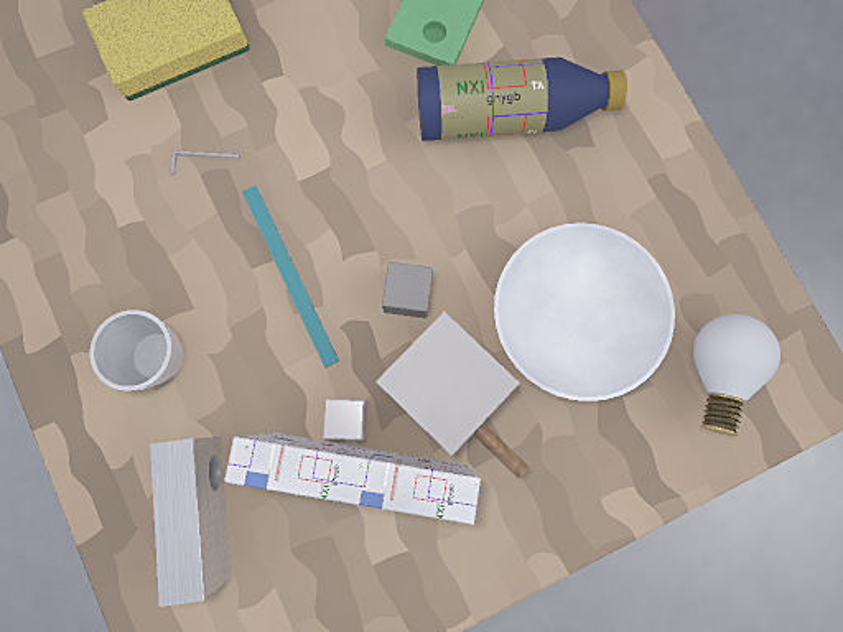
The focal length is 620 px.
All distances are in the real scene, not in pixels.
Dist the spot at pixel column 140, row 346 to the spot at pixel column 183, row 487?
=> approximately 13.1 cm
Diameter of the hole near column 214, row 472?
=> approximately 2.6 cm
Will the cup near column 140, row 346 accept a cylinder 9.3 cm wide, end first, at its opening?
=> no
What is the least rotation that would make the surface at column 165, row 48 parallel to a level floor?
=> approximately 1 deg
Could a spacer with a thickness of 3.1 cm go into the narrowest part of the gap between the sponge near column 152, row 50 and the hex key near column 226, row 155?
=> yes
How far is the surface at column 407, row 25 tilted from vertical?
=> approximately 90 deg
